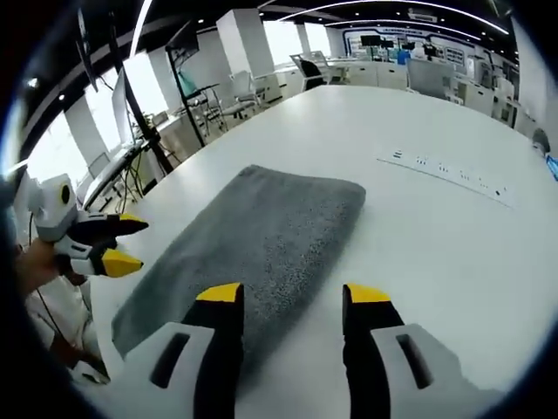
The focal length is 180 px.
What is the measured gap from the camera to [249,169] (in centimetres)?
28.3

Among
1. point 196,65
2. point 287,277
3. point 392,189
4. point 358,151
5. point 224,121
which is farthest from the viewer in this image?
point 196,65

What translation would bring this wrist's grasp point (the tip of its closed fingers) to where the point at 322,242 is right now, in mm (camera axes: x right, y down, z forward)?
(20, -19, 41)

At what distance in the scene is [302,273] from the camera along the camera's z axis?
151 millimetres

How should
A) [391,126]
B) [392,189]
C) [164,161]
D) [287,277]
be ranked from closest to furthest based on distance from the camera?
1. [287,277]
2. [392,189]
3. [391,126]
4. [164,161]

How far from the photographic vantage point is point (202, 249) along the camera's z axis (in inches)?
7.69

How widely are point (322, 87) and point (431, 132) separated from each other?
0.62 metres

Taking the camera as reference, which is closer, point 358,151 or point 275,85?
point 358,151

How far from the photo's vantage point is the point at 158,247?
0.23 meters

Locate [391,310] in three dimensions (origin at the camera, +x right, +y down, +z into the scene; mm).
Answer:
(51, 53, 70)

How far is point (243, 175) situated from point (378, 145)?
0.24 meters

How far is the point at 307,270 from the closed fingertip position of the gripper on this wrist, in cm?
2.6

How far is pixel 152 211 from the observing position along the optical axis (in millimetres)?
314

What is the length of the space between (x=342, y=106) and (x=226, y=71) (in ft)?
15.58

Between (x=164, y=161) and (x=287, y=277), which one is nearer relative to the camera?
(x=287, y=277)

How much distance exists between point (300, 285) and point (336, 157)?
0.694ft

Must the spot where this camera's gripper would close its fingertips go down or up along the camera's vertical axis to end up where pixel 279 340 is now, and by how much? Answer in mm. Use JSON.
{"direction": "down", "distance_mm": 57}

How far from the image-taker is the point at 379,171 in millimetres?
240

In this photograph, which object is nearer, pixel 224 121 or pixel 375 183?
pixel 375 183

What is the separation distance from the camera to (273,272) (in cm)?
15.6

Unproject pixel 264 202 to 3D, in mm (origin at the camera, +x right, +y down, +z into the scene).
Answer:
(-29, -2, 226)

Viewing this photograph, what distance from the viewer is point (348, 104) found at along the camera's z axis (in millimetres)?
486

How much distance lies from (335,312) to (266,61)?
184.42 inches

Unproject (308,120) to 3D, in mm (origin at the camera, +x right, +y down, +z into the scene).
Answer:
(50, -213, 438)

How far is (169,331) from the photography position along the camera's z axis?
4.8 centimetres

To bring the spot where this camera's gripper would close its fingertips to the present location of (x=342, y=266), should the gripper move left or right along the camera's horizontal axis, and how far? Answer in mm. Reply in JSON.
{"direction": "right", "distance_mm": 39}

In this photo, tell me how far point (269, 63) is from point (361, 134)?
4461 millimetres
